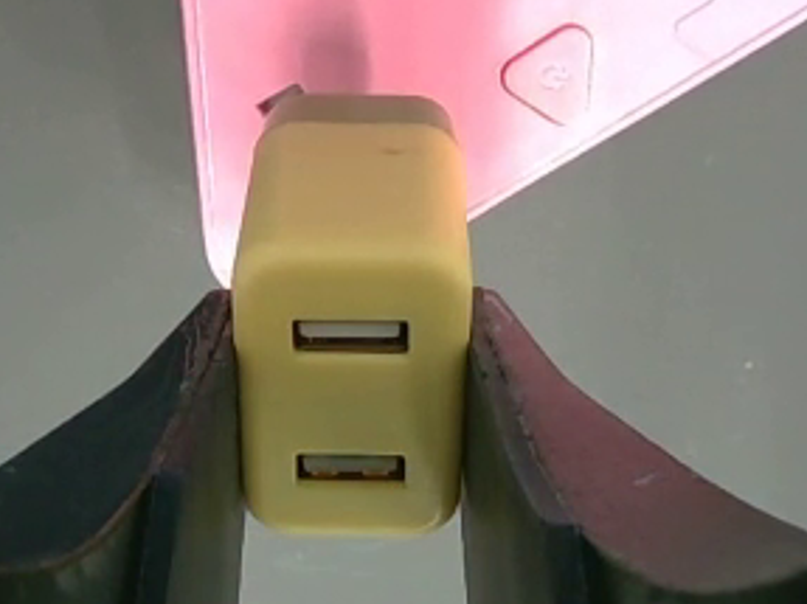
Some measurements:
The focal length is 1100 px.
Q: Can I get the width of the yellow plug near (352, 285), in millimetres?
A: 26 millimetres
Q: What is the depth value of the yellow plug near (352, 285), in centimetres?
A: 12 centimetres
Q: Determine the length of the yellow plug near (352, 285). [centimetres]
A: 5 centimetres
